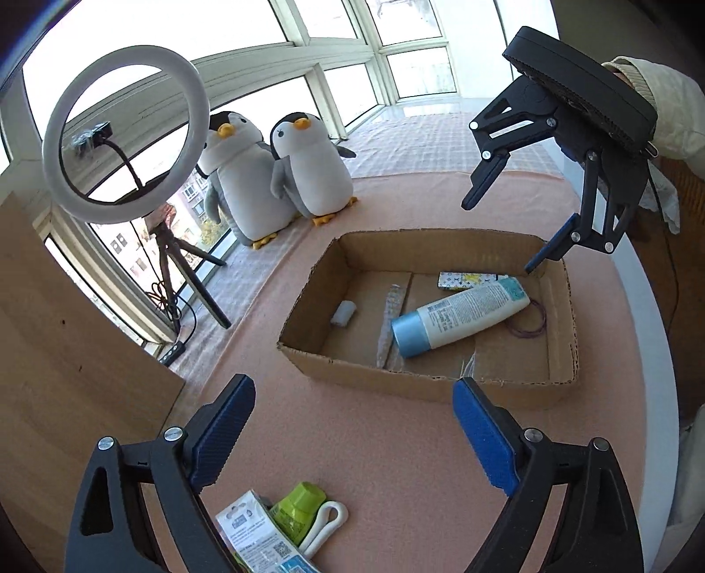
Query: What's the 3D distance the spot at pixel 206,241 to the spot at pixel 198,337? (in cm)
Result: About 24.8 centimeters, straight-line.
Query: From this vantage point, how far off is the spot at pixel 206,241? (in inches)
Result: It's roughly 21.1 inches from the lens.
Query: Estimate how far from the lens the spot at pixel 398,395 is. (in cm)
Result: Estimated at 24.1 centimeters.
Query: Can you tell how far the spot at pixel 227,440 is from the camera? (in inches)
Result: The depth is 3.1 inches.
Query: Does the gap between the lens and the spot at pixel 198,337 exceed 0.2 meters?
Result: yes
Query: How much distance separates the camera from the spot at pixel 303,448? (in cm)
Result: About 23.4 centimeters.
